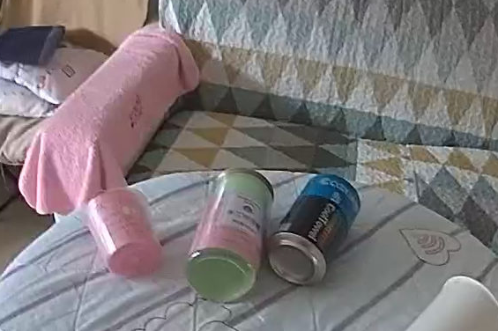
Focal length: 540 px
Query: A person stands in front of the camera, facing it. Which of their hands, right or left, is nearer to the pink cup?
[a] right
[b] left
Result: [a]
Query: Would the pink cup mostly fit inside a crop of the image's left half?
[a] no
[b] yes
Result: [b]
